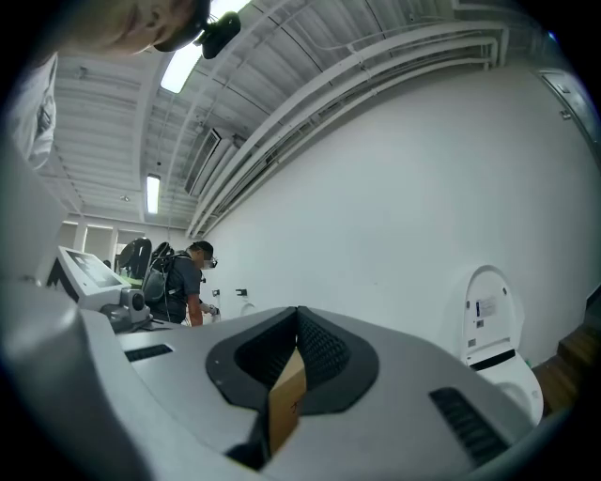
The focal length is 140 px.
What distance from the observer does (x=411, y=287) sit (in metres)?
0.748

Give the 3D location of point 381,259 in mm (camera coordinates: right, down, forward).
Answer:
(560, 156, 900)

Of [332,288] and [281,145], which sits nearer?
[332,288]

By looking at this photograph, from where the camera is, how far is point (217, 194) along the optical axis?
6.953 feet

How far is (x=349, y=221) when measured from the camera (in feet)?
3.562

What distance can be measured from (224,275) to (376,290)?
246.2 cm

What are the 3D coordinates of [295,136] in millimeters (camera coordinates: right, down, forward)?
(-62, -1172, 1456)

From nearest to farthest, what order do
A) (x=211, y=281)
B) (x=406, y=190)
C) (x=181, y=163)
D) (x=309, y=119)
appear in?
(x=406, y=190), (x=309, y=119), (x=181, y=163), (x=211, y=281)

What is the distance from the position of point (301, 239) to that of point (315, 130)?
1134 mm

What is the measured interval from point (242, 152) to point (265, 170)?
0.414 metres

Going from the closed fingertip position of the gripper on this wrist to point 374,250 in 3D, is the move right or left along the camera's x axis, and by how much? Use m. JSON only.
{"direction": "right", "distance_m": 0.529}

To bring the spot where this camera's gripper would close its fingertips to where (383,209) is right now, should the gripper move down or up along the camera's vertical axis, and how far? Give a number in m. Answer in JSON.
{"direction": "up", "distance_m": 0.249}

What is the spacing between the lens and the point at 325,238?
1207 millimetres

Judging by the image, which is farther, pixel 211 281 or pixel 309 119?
pixel 211 281

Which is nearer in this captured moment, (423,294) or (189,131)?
(423,294)

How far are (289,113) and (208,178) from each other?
1.451 m

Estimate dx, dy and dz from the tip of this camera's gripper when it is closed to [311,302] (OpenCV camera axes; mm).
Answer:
(102, 529, 1099)

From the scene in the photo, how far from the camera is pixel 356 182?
1084 millimetres

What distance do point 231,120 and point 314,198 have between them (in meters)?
1.456

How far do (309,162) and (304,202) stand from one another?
1.508ft

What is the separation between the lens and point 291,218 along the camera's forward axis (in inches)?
58.92

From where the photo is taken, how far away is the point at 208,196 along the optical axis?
6.695ft

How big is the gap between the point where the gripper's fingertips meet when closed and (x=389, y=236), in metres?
0.997

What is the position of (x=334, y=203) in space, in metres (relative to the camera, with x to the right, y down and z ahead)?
(0.294, -0.292, 1.190)

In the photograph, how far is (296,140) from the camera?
4.719 feet

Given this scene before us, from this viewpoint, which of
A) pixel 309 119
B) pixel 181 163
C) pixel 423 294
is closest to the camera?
pixel 423 294

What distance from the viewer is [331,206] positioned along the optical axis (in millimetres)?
1204
